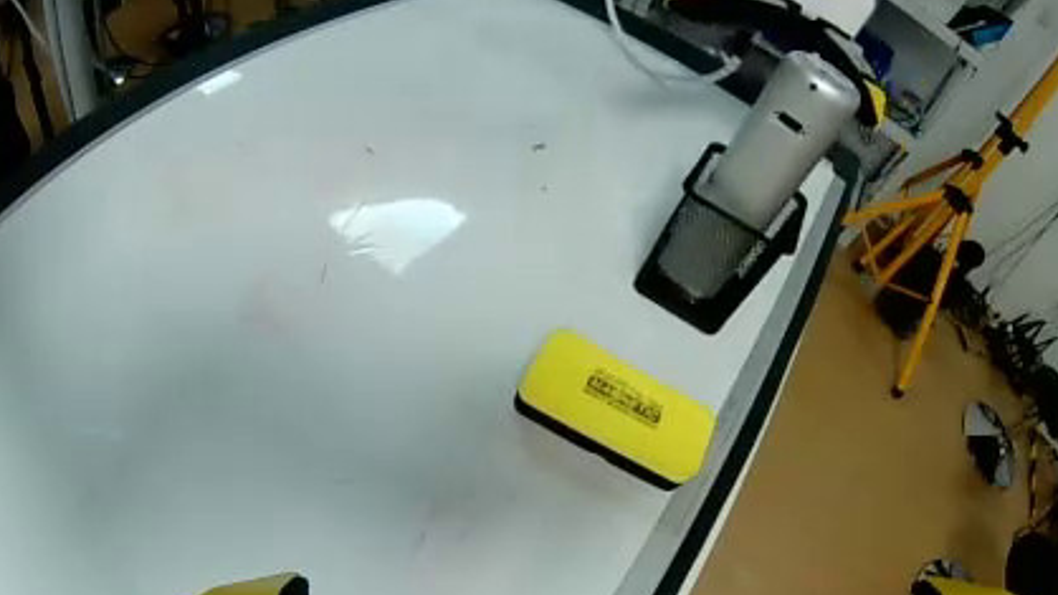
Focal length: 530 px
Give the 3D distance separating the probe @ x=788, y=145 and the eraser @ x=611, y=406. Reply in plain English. A string stretched from the probe @ x=788, y=145 to the eraser @ x=611, y=406 would measure 182 mm.
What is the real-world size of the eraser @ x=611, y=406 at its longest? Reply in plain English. The longest side of the eraser @ x=611, y=406 is approximately 111 mm.
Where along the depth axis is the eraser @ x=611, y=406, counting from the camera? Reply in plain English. In camera coordinates, the eraser @ x=611, y=406 has a depth of 294 mm.
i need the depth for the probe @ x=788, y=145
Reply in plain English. Along the camera's viewing axis, the probe @ x=788, y=145 is 280 mm out.
